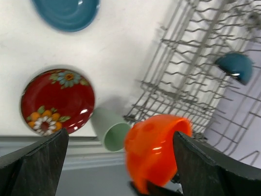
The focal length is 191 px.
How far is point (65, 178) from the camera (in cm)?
52.6
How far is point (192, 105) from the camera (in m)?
0.677
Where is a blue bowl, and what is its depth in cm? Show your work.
Pixel: (65, 8)
Edge pixels: (38, 12), (96, 12)
Apparent span = 96 - 38 = 58 px
True span: about 10.0 cm
Depth = focal length * true span / apparent span = 191 * 10.0 / 58 = 32.9 cm
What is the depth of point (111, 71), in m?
0.464
